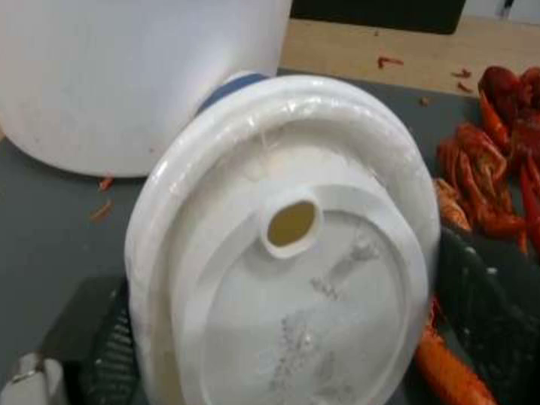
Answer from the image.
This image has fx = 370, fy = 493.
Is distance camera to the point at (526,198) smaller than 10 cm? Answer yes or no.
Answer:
No
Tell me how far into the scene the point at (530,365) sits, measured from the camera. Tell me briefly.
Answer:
Roughly 8.0 cm.
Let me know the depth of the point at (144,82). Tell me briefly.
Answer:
Looks like 17.0 cm.
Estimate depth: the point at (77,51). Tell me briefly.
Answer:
Looks like 15.5 cm.
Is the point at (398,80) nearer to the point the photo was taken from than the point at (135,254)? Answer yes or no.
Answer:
No
